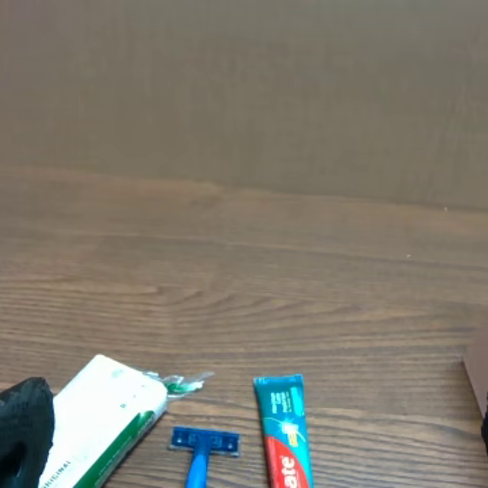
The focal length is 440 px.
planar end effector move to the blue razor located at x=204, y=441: 1.6 inches left and 5.7 inches down
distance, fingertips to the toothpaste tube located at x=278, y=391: 8.4 inches
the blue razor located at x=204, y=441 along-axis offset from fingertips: 4.4 inches
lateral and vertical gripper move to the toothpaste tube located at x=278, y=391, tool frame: 0.2 inches right and 5.8 inches down
